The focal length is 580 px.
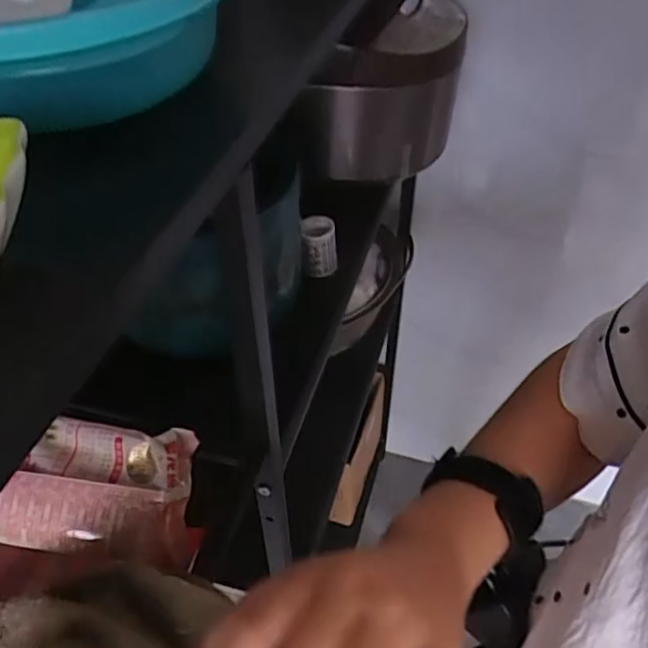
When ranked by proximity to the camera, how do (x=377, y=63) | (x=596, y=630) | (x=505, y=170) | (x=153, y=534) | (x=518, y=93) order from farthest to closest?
(x=505, y=170) → (x=518, y=93) → (x=377, y=63) → (x=153, y=534) → (x=596, y=630)

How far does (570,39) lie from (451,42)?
77.3cm

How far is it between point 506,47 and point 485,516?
964 mm

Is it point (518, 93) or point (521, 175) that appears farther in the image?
point (521, 175)

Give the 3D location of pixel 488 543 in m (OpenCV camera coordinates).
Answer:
(0.084, 0.112, 0.298)

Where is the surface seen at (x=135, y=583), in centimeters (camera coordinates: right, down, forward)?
(-10.0, 13.7, 30.7)

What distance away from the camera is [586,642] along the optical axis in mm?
238

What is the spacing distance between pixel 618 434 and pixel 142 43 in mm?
306

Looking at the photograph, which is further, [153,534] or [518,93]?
[518,93]

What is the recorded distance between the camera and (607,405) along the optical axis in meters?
0.333

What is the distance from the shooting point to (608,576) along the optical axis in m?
0.235

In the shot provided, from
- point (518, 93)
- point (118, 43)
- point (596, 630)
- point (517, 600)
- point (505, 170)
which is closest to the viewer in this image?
point (118, 43)

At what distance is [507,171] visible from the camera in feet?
4.196

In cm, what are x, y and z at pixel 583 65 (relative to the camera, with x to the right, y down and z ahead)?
(55.4, -55.2, 125.1)

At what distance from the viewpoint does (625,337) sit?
337 millimetres

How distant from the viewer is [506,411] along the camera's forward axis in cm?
38.5

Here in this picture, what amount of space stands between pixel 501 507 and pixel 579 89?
1.244 metres

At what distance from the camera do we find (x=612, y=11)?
4.006 feet

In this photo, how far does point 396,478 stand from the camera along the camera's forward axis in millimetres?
1353

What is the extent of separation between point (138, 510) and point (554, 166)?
1.290 metres

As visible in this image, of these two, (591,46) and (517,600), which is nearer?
(517,600)

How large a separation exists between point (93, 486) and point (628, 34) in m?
1.421

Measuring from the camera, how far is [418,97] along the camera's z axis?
1.895ft
